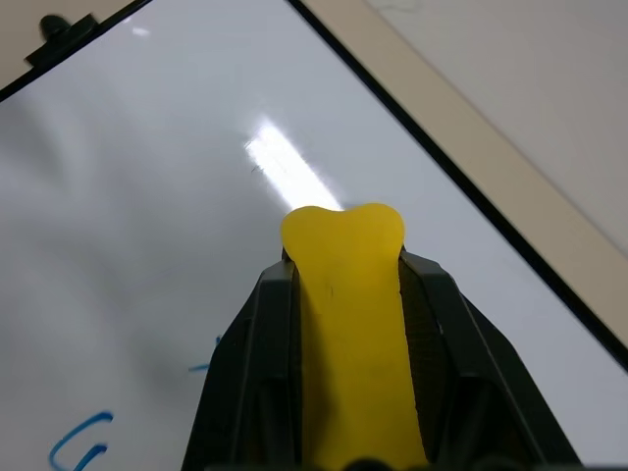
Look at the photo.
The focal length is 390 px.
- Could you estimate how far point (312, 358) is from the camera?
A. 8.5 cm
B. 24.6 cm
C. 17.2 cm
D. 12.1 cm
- A
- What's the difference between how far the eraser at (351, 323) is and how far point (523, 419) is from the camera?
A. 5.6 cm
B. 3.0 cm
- B
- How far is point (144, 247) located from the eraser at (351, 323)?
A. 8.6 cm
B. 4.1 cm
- A
